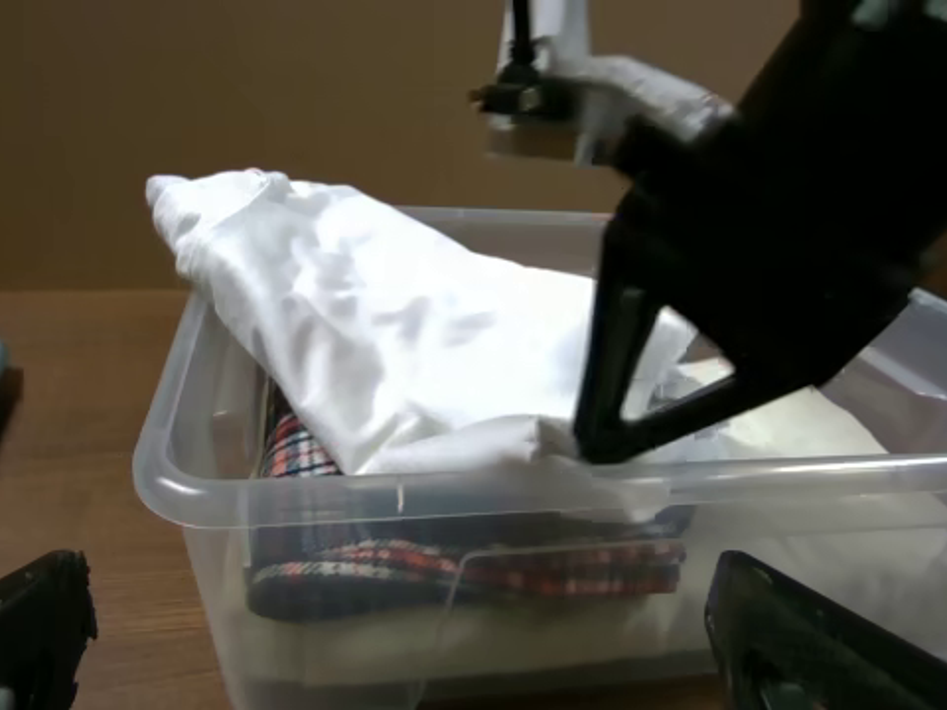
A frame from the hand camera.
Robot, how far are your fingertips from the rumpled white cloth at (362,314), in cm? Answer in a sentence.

Right now, the rumpled white cloth at (362,314) is 18.8 centimeters from the gripper tips.

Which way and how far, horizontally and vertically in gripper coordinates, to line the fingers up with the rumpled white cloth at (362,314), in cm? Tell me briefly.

Go 1.8 centimeters to the left and 3.3 centimeters down.

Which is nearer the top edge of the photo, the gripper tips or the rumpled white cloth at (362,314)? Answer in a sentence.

The rumpled white cloth at (362,314) is nearer the top of the photo than the gripper tips.

